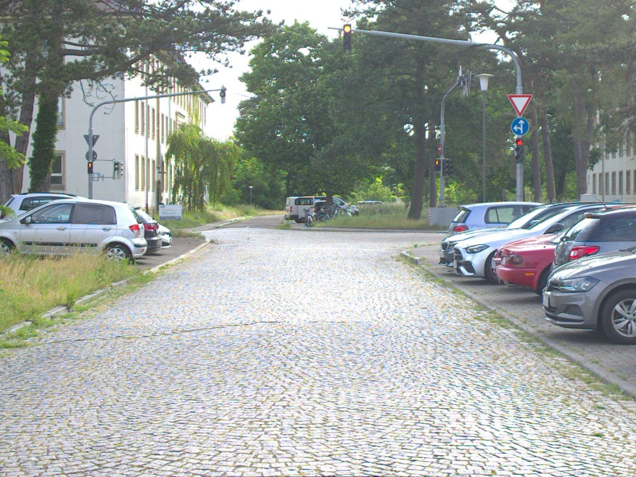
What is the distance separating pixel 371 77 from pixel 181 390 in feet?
200

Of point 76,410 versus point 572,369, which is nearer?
point 76,410

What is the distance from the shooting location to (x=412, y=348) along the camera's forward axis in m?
14.0

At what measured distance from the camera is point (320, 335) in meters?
15.0

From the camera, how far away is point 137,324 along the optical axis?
1683cm

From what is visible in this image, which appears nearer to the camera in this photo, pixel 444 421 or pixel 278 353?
pixel 444 421

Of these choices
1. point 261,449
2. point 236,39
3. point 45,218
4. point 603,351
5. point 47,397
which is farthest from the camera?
point 236,39

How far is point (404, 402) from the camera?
401 inches

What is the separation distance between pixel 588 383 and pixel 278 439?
4.44m

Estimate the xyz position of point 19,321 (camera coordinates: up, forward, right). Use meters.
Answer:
(-0.97, 15.94, -3.49)

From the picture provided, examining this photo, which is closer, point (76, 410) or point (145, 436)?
point (145, 436)

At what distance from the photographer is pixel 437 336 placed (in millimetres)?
15392

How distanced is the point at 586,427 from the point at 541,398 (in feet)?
4.15

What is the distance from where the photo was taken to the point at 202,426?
29.6 ft

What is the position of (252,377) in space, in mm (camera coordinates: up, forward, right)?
(-1184, 11741, -568)

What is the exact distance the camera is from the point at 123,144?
78.3 m

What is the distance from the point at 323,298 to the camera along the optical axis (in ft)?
67.7

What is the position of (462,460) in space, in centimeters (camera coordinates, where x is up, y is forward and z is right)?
(-130, 806, 86)

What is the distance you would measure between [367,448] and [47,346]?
701 centimetres

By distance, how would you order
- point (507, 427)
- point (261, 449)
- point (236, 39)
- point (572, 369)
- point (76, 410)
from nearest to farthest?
1. point (261, 449)
2. point (507, 427)
3. point (76, 410)
4. point (572, 369)
5. point (236, 39)

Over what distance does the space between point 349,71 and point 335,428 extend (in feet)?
209

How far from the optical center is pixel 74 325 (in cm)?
1706

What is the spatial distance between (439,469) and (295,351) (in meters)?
5.86
